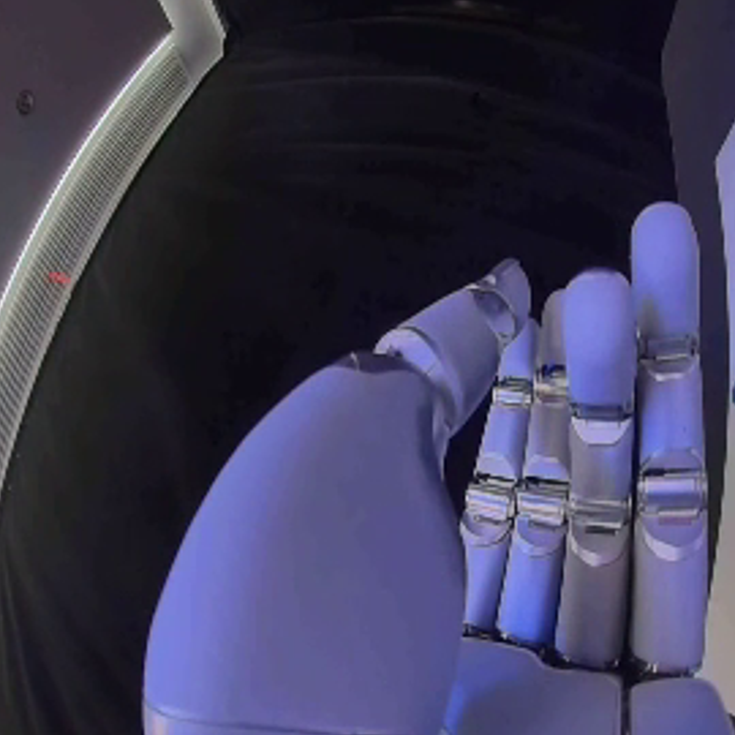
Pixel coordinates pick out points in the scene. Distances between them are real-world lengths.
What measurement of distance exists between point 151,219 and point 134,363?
0.41 metres

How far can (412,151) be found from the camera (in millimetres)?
769

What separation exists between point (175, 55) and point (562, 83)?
1.34m

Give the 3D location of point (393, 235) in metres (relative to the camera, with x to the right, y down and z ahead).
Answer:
(0.046, -0.204, 0.701)

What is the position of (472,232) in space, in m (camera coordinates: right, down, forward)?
(0.188, -0.202, 0.652)

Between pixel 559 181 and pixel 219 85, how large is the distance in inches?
47.80

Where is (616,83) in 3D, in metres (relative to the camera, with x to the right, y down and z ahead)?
(0.595, -0.603, 0.705)

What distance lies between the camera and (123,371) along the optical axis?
0.85m

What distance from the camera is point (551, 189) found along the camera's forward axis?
63.9cm

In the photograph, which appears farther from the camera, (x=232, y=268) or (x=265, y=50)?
(x=265, y=50)

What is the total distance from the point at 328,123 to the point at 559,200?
58.9 cm

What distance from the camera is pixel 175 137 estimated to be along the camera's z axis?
3.848 feet

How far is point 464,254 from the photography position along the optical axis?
0.64m

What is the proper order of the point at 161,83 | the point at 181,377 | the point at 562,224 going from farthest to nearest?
the point at 161,83 → the point at 181,377 → the point at 562,224

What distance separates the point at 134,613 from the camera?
634 mm

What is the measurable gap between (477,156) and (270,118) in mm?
620

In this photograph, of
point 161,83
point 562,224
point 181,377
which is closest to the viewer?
point 562,224

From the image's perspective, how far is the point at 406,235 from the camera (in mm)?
691

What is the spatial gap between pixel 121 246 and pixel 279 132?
583mm

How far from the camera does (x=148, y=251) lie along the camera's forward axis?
975mm

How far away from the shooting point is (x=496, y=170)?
688 millimetres

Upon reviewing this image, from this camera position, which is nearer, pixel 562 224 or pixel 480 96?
pixel 562 224

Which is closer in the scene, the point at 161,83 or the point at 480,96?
the point at 480,96
